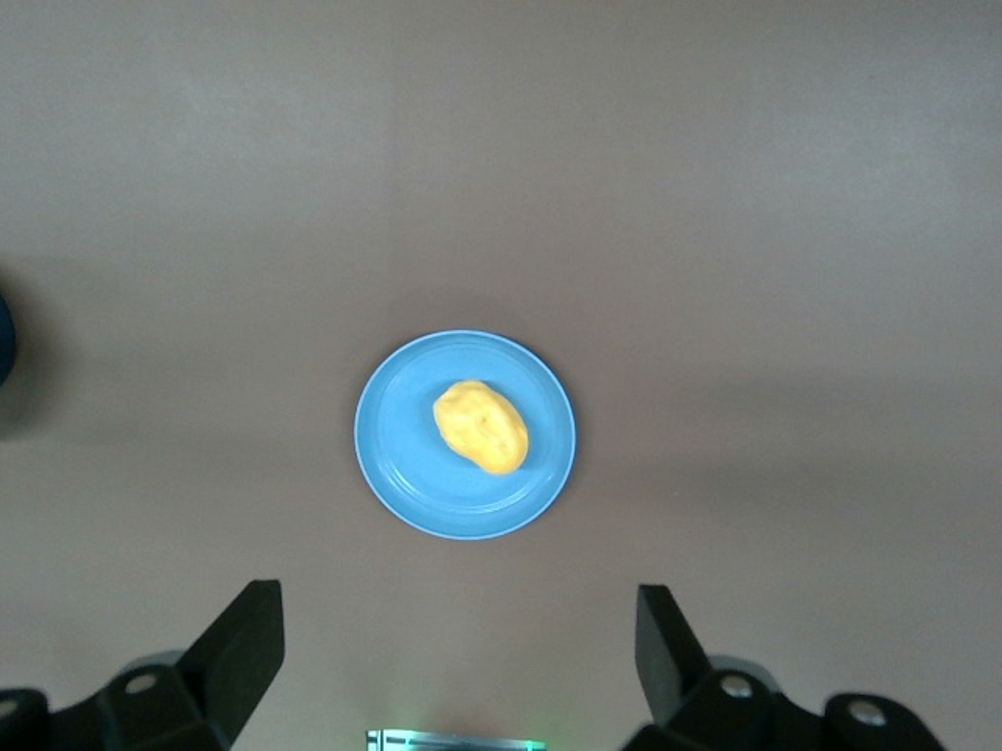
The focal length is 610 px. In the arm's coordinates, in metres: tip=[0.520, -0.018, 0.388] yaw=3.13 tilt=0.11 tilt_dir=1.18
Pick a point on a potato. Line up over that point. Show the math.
Potato: pixel (478, 421)
Spot straight below the gripper: (506, 351)
Gap right in the image ~ -0.022 m
Gap up in the image ~ -0.051 m
Image right, in the arm's axes = (cos(yaw), sin(yaw)) = (cos(3.13), sin(3.13)) = (-1.000, 0.012)
Image up, in the arm's axes = (-sin(yaw), cos(yaw)) = (-0.012, -1.000)
Move = gap right * image right + gap up * image up = -0.022 * (-1.000, 0.012) + (-0.051) * (-0.012, -1.000) = (0.023, 0.051) m
New position = tip + move = (0.520, -0.018) + (0.023, 0.051) = (0.543, 0.033) m
Distance to move = sqrt(0.023**2 + 0.051**2) = 0.056 m
Lined up to begin with (within 0.02 m)? 0.056 >= 0.02, so no
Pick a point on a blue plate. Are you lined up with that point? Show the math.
Blue plate: pixel (423, 481)
Spot straight below the gripper: (506, 351)
Gap right in the image ~ -0.080 m
Gap up in the image ~ -0.125 m
Image right, in the arm's axes = (cos(yaw), sin(yaw)) = (cos(3.13), sin(3.13)) = (-1.000, 0.012)
Image up, in the arm's axes = (-sin(yaw), cos(yaw)) = (-0.012, -1.000)
Move = gap right * image right + gap up * image up = -0.080 * (-1.000, 0.012) + (-0.125) * (-0.012, -1.000) = (0.082, 0.124) m
New position = tip + move = (0.520, -0.018) + (0.082, 0.124) = (0.602, 0.106) m
Distance to move = sqrt(0.082**2 + 0.124**2) = 0.149 m
Lined up (within 0.02 m)? 0.149 >= 0.02, so no
